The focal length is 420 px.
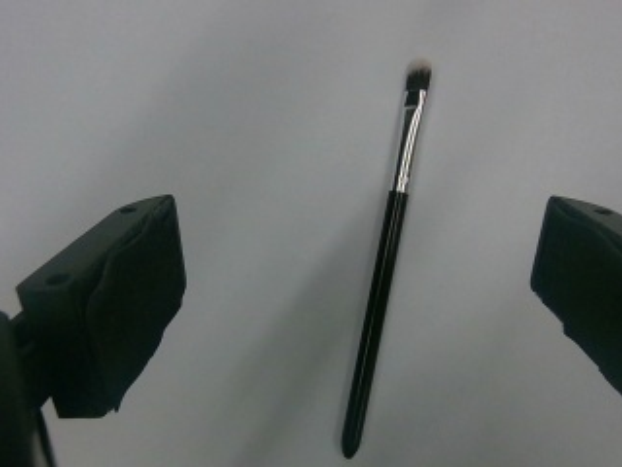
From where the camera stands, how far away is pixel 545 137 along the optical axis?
0.540ft

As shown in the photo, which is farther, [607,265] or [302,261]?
[302,261]

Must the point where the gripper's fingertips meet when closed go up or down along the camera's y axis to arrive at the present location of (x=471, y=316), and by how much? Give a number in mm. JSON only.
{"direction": "down", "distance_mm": 26}

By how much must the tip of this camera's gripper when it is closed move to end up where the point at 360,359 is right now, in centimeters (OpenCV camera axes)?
(0.4, 4.2, 4.9)

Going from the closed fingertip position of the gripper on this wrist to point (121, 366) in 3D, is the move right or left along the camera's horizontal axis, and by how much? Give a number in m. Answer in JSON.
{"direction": "left", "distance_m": 0.048}

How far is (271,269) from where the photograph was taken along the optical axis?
16.6 centimetres

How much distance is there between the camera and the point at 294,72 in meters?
0.169

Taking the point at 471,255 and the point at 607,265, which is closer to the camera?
the point at 607,265

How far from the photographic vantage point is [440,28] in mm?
168

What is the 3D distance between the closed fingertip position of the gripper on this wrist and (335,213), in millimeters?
57

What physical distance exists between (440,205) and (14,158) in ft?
0.558

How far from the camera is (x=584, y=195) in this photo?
0.536ft

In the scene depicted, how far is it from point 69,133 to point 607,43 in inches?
8.69

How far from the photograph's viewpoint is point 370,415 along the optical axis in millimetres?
162

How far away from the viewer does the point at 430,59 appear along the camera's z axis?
0.549ft

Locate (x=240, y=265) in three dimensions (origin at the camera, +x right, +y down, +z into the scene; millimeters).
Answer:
(-28, 13, 167)

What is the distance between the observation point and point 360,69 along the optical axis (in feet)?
0.552

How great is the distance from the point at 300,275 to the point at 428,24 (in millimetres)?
114

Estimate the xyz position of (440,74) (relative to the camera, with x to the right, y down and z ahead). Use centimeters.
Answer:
(5.2, -6.4, 16.7)

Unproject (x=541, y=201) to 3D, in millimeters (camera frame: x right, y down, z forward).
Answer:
(92, -13, 164)

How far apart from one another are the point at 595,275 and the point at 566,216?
0.047 ft

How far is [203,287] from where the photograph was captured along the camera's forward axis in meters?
0.167

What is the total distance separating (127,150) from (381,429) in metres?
0.148

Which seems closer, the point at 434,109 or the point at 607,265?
the point at 607,265

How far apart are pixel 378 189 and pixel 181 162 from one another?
7.9cm
